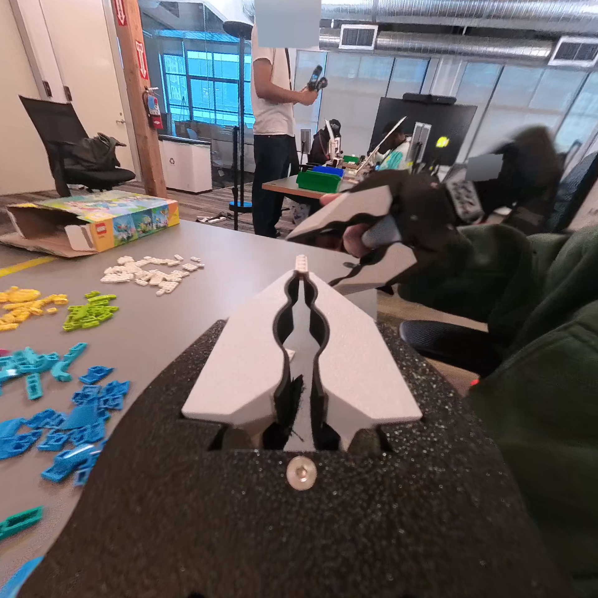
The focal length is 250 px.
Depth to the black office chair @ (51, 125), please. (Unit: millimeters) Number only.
2285
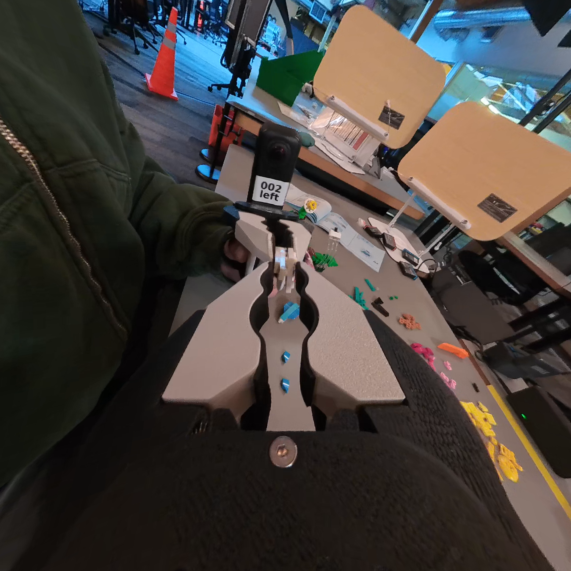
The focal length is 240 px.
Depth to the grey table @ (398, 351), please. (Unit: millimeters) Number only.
78
